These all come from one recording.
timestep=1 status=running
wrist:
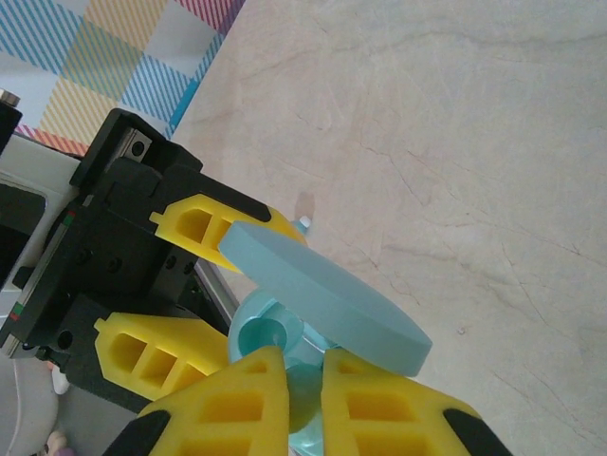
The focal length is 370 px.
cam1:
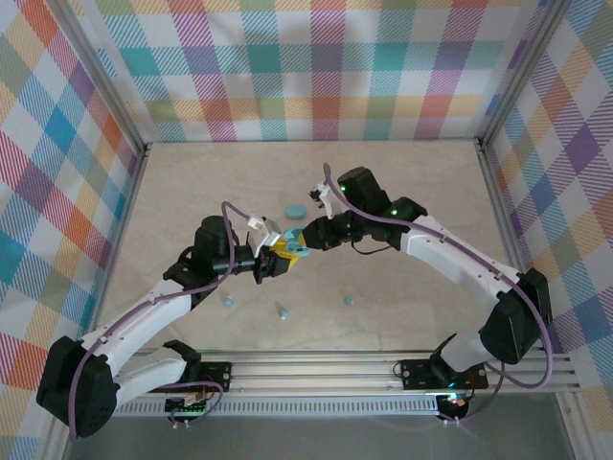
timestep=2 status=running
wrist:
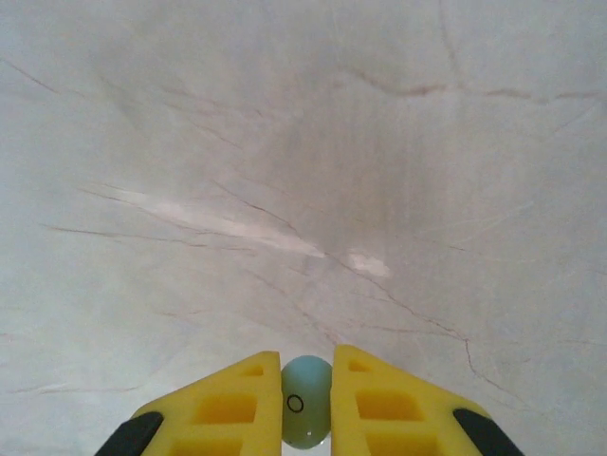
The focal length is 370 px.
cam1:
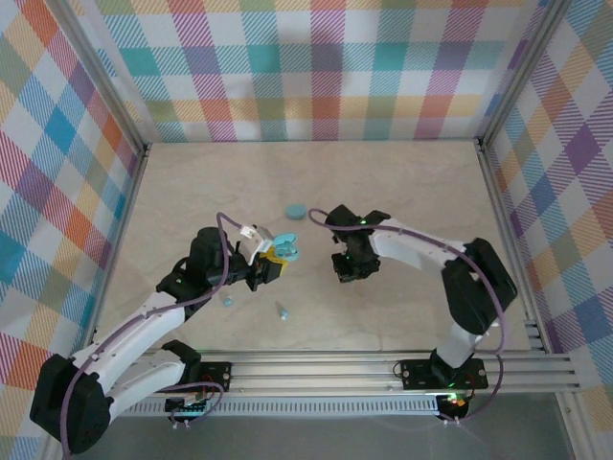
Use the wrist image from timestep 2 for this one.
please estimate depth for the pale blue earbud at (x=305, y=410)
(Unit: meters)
The camera is 0.080 metres from the pale blue earbud at (x=305, y=410).
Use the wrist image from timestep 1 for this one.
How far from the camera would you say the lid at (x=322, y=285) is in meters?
Close to 0.075 metres.
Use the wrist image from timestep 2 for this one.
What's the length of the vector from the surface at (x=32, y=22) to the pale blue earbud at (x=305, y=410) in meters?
0.131 metres
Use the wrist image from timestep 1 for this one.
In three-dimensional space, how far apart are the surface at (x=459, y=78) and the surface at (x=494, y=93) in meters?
My estimate is 0.035 metres.
